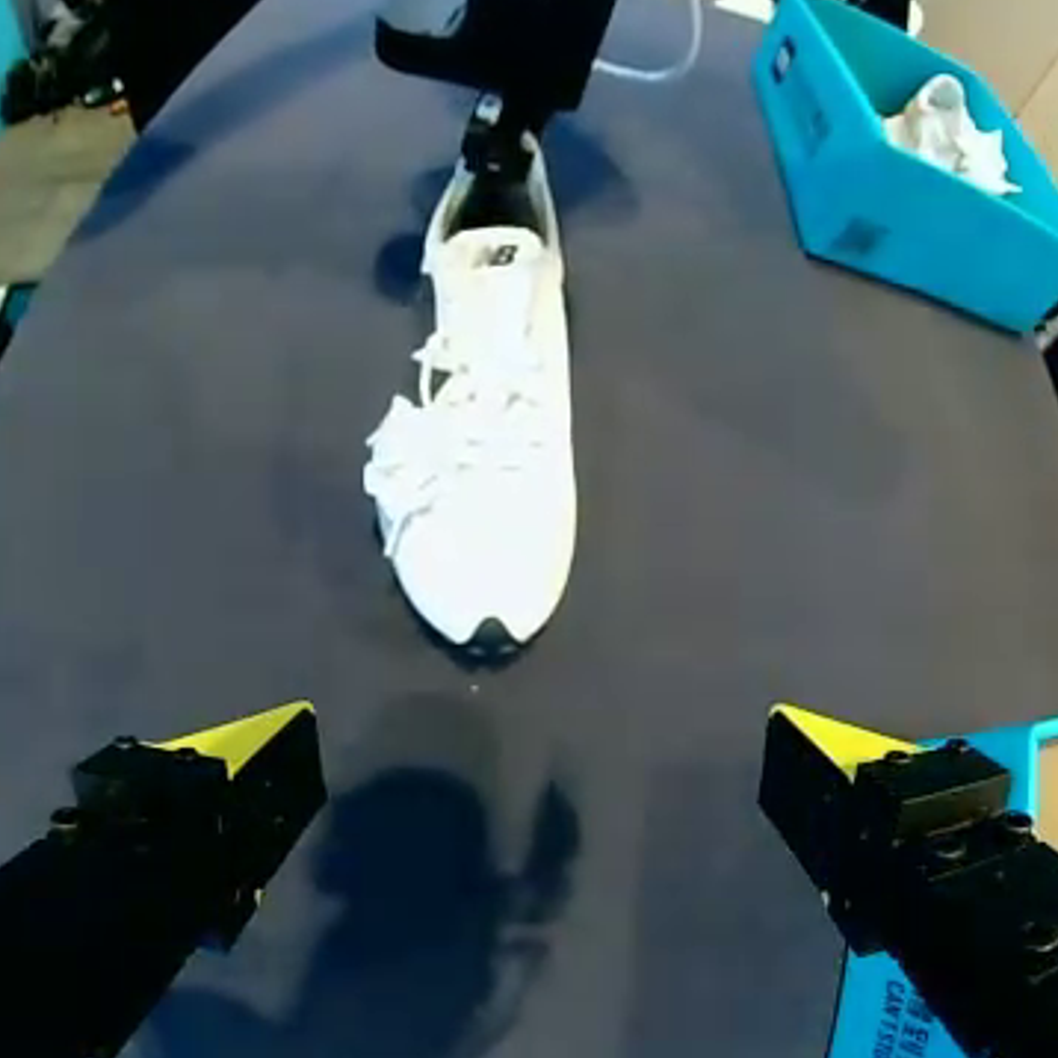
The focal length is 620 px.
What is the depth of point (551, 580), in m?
0.31
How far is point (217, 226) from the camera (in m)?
0.41
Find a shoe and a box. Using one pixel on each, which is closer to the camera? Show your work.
Shoe: pixel (474, 465), depth: about 30.4 cm
Box: pixel (873, 208), depth: about 42.8 cm
Compare the depths: 30.4 < 42.8
Closer: shoe
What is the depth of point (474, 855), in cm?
28.3
